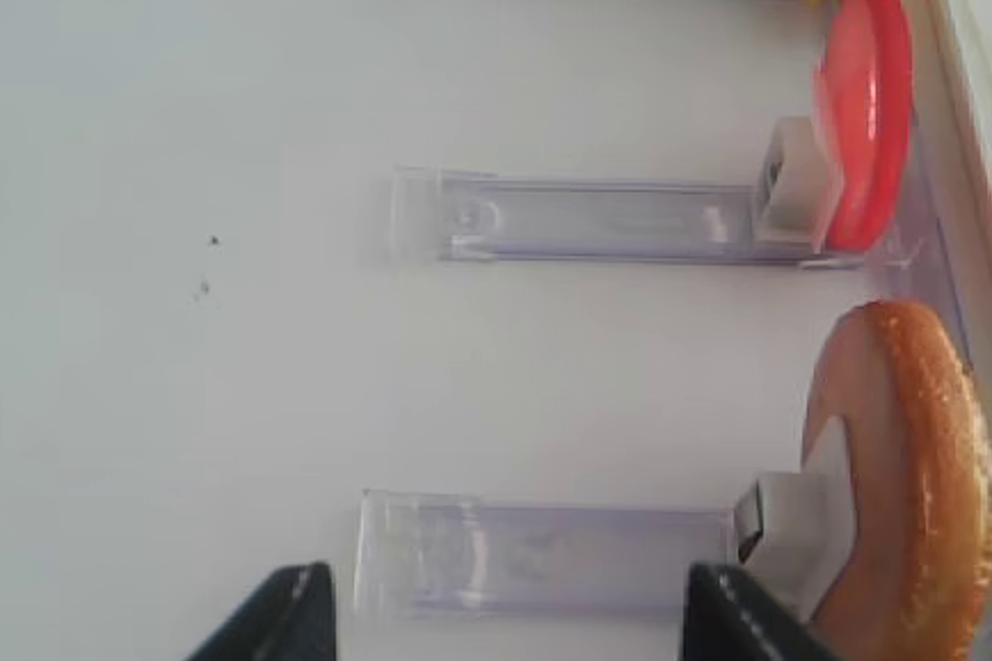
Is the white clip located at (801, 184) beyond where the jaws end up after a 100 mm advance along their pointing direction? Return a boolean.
True
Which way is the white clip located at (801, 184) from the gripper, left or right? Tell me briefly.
Going by the photo, right.
